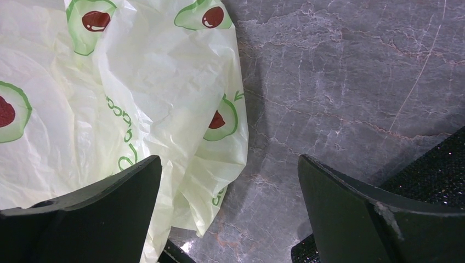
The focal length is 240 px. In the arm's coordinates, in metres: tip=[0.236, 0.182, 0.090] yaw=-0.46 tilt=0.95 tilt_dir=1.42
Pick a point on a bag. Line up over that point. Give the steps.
Bag: at (122, 90)
Where the gripper would land: (264, 150)
Gap right in the picture ≈ -0.080 m
Gap up in the picture ≈ 0.049 m
Picture right, in the arm's axes = (cos(yaw), sin(yaw)) = (cos(-0.46), sin(-0.46)) = (0.896, -0.444)
Picture up, in the arm's axes = (-sin(yaw), cos(yaw)) = (0.444, 0.896)
Move = gap right · picture right + gap up · picture up = -0.080 · (0.896, -0.444) + 0.049 · (0.444, 0.896) = (-0.050, 0.079) m
Target = tip + move = (0.236, 0.182) + (-0.050, 0.079) = (0.186, 0.261) m
Length of the move = √((-0.050)² + 0.079²) = 0.093 m
Lined up to begin with (within 0.02 m)? 0.093 ≥ 0.02, so no
